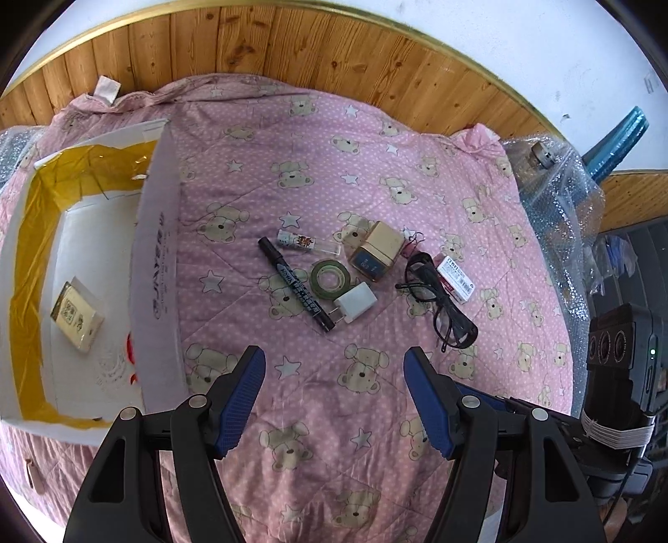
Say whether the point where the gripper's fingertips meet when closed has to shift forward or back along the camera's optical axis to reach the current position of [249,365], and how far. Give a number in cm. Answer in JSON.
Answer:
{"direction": "back", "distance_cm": 3.1}

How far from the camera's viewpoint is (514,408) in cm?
13.9

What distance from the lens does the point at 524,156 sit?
0.446 meters

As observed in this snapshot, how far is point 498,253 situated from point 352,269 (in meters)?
0.309

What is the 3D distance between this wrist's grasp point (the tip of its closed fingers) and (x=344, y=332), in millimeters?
168

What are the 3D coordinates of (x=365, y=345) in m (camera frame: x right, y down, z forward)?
(0.037, 0.074, 0.299)

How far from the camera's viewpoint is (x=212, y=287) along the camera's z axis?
10.59 inches

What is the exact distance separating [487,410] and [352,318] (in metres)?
0.225

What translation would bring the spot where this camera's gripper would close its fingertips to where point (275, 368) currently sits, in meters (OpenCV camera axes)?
(-0.063, 0.058, 0.131)

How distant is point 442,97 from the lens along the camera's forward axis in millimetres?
399

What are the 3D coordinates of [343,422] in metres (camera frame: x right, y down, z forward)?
(0.011, 0.156, 0.257)

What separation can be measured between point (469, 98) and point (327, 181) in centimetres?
39.0

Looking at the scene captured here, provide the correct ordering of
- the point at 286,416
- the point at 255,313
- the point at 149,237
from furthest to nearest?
1. the point at 255,313
2. the point at 286,416
3. the point at 149,237

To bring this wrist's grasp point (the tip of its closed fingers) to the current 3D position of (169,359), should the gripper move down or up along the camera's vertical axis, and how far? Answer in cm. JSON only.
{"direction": "down", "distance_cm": 3.4}

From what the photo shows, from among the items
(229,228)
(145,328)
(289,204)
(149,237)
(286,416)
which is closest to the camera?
(145,328)

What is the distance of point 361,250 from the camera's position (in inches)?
11.75

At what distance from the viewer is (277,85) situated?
362mm

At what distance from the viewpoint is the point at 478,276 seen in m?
0.396

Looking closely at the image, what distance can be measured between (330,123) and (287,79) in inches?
5.08

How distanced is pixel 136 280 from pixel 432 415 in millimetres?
194

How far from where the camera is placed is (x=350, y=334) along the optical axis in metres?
0.298

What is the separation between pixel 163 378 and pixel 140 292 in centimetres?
7.1

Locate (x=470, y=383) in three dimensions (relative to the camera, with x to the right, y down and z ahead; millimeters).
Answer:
(202, 149, 320)

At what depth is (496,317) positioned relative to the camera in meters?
0.377

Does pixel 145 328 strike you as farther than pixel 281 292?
No

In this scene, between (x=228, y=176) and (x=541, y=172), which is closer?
(x=228, y=176)
